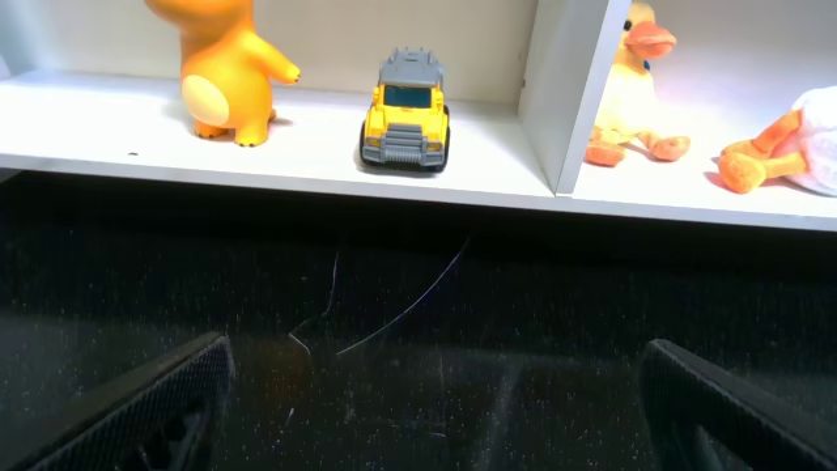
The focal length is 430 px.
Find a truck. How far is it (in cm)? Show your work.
Location: (406, 131)
Edge pixels: (371, 105), (449, 113)
Size in pixels = sqrt((449 - 371)^2 + (113 - 105)^2) = 78 px
True size ≈ 5.4 cm
Distance from the camera = focal length * true size / size in pixels = 430 * 5.4 / 78 = 29.8 cm
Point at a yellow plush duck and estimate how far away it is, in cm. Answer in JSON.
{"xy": [625, 119], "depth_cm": 33.2}
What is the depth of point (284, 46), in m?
0.429
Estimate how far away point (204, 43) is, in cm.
28.8
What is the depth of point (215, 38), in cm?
28.7
